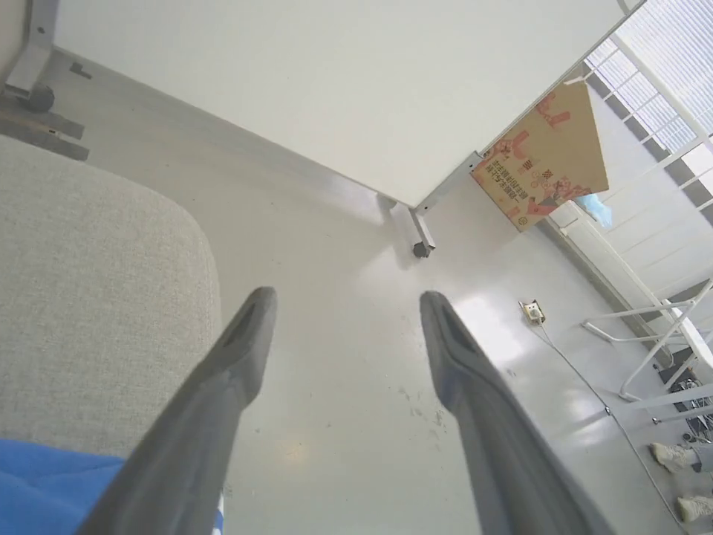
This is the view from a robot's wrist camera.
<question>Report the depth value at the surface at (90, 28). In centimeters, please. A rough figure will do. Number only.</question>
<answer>74</answer>
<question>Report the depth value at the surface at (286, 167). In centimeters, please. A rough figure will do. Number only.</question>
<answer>118</answer>
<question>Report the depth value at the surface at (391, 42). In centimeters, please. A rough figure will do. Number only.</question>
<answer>89</answer>
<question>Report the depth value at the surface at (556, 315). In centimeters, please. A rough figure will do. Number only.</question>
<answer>176</answer>
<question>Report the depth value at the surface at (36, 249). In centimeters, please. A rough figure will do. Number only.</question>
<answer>23</answer>
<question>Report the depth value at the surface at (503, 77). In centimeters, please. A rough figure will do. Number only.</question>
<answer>101</answer>
